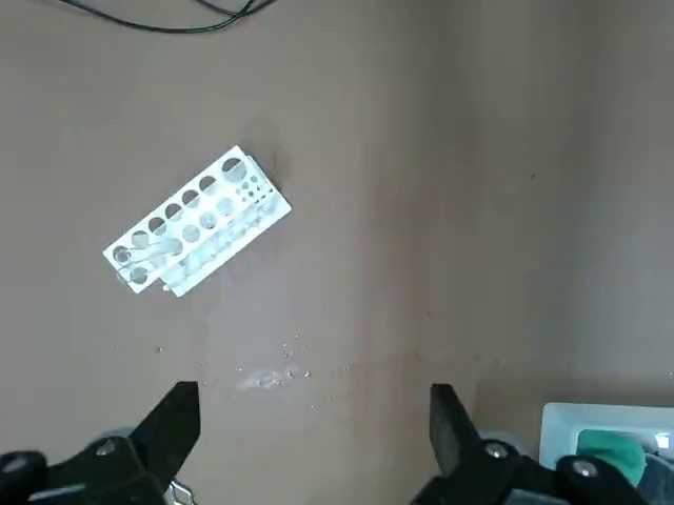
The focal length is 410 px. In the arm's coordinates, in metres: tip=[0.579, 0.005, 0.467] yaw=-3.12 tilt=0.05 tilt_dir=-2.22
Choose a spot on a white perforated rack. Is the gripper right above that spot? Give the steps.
White perforated rack: pixel (216, 215)
Spot straight below the gripper: (328, 265)
Offset right in the picture ≈ -0.140 m
Offset up in the picture ≈ 0.075 m
Picture right, in the arm's axes = (cos(yaw), sin(yaw)) = (cos(-3.12), sin(-3.12)) = (-1.000, -0.022)
Picture up, in the arm's axes = (-sin(yaw), cos(yaw)) = (0.022, -1.000)
Move = offset right * picture right + offset up * picture up = -0.140 * (-1.000, -0.022) + 0.075 * (0.022, -1.000) = (0.142, -0.072) m
Goal = tip + move = (0.579, 0.005) + (0.142, -0.072) = (0.721, -0.067) m
Length of the move = sqrt(0.142^2 + (-0.072)^2) = 0.159 m
Lined up (within 0.02 m)? 0.159 >= 0.02, so no
